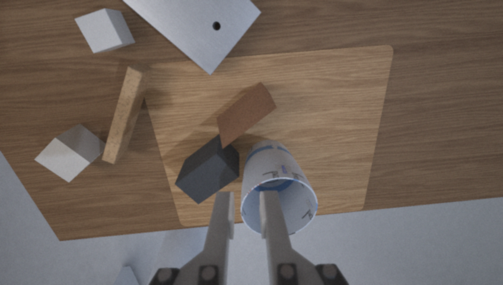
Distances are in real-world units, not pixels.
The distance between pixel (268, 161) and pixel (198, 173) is 7.4 cm.
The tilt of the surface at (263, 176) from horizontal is 88 degrees.
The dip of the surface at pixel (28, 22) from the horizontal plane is 0 degrees.
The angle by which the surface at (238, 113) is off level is 73 degrees.
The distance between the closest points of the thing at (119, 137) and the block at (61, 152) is 0.9 cm.
